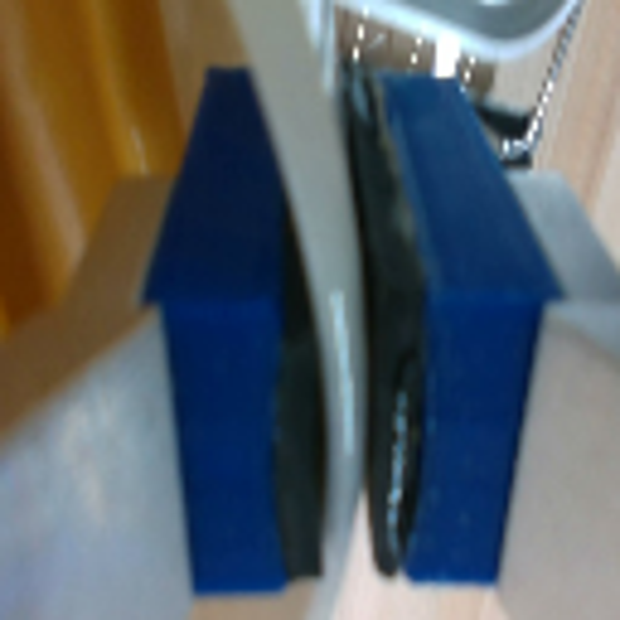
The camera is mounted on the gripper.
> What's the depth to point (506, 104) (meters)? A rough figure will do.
~0.31 m
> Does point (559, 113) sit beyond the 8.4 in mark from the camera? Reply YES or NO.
YES
